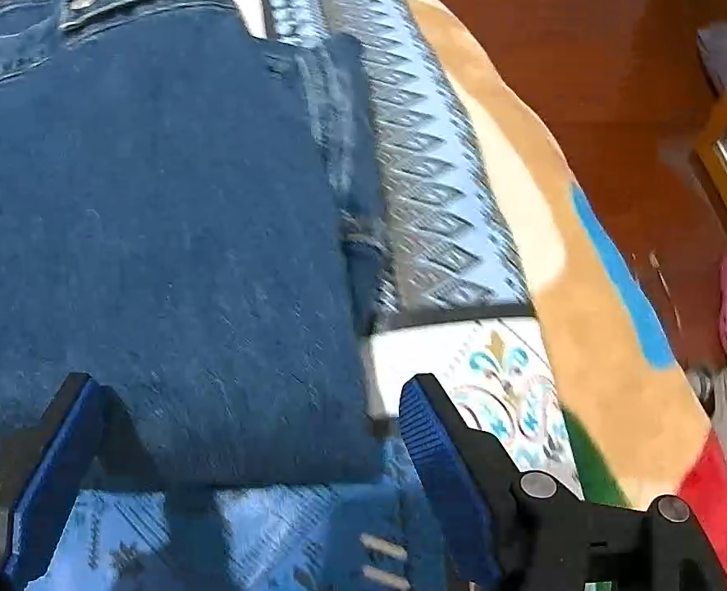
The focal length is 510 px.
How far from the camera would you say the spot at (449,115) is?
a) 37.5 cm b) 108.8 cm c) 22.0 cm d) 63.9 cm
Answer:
c)
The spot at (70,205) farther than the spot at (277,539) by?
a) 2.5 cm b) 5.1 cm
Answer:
a)
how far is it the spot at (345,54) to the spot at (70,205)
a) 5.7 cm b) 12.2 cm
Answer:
b)
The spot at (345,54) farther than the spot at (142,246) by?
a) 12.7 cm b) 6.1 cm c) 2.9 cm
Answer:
c)
